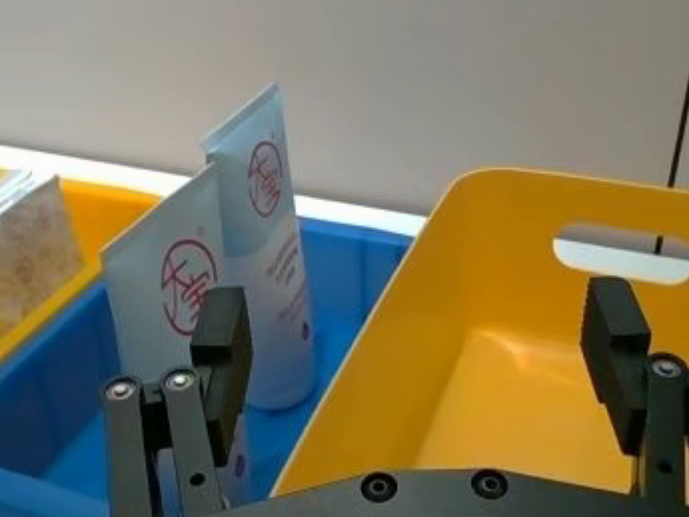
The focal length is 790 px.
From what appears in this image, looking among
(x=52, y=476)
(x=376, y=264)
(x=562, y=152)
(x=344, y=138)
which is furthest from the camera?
(x=344, y=138)

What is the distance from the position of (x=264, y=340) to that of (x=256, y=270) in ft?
0.15

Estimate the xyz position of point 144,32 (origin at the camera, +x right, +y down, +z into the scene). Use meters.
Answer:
(-0.158, -0.180, 0.625)

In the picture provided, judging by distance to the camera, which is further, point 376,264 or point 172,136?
point 172,136

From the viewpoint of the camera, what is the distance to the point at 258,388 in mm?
432

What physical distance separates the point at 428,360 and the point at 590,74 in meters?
0.23

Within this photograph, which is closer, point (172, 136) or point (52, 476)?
point (52, 476)

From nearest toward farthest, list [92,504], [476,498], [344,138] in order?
[476,498] → [92,504] → [344,138]

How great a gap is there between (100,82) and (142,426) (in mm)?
573

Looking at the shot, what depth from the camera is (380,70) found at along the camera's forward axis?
1.859ft

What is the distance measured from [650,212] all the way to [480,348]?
132 millimetres

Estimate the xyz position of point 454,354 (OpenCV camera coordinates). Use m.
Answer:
(0.066, 0.057, 0.467)

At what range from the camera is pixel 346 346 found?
0.49 metres

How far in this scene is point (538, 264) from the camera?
17.72 inches

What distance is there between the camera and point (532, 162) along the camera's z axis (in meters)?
0.56

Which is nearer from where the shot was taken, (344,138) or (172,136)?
(344,138)

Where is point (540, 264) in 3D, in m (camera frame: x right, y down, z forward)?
(0.113, 0.003, 0.450)

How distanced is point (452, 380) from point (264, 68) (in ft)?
0.95

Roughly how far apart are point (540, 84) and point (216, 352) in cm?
41.7

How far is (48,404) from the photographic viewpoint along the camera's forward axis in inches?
15.96

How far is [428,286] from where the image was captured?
0.40 m

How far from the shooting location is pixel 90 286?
0.44 metres

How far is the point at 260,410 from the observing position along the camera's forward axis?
442 millimetres
